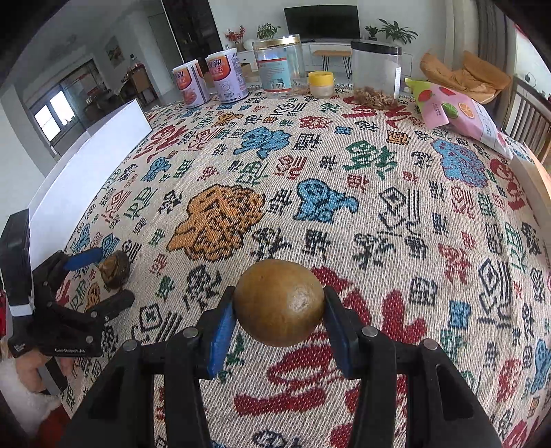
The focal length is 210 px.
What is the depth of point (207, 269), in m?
0.169
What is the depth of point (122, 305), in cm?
14.9
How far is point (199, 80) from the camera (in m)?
0.368
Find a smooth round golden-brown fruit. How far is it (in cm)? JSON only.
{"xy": [278, 297], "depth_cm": 9.3}
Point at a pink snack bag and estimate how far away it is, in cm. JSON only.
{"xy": [427, 94], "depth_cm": 21.1}
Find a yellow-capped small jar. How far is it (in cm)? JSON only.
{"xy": [322, 81], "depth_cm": 28.9}
